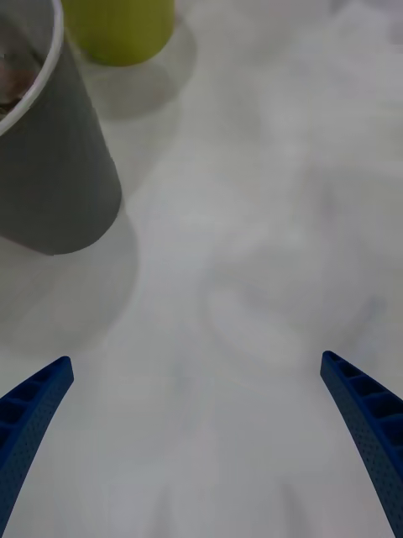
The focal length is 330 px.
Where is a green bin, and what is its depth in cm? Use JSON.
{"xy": [122, 29], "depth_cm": 43.3}
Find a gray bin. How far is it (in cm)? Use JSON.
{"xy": [50, 169], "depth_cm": 25.6}
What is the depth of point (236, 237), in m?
0.408
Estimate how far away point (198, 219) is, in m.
0.417
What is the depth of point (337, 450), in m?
0.343
